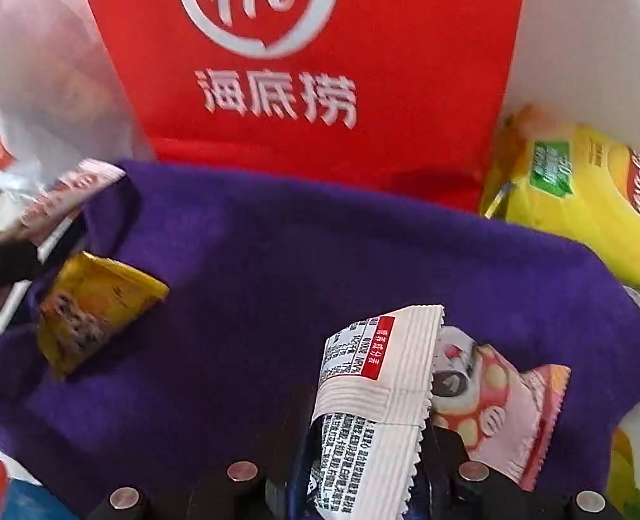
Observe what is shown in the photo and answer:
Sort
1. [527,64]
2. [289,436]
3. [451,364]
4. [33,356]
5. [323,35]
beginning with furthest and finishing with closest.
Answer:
[527,64], [33,356], [323,35], [451,364], [289,436]

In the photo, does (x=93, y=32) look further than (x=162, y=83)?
Yes

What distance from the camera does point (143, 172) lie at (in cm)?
25.7

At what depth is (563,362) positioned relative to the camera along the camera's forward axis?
0.501 feet

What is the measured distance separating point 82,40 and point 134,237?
0.165 metres

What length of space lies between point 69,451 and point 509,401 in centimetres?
22.5

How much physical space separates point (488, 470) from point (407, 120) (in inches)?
5.78

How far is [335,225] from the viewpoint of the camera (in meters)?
0.227

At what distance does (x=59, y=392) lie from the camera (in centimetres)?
19.4

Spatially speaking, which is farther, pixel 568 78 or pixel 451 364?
pixel 568 78

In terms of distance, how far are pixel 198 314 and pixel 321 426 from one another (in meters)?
0.140

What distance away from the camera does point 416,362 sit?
95mm

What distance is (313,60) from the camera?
6.34 inches

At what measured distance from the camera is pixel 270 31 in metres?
0.156

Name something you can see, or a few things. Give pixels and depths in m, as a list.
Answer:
- yellow chip bag [616, 204]: 0.182 m
- pink snack pack [502, 412]: 0.121 m
- yellow snack pack [91, 311]: 0.184 m
- white snack packet [376, 425]: 0.085 m

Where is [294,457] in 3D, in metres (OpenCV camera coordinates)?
(-0.006, 0.043, 0.078)

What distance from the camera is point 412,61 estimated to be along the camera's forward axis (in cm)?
14.3

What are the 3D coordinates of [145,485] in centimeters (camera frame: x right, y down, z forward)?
(-9.2, 11.0, 15.9)
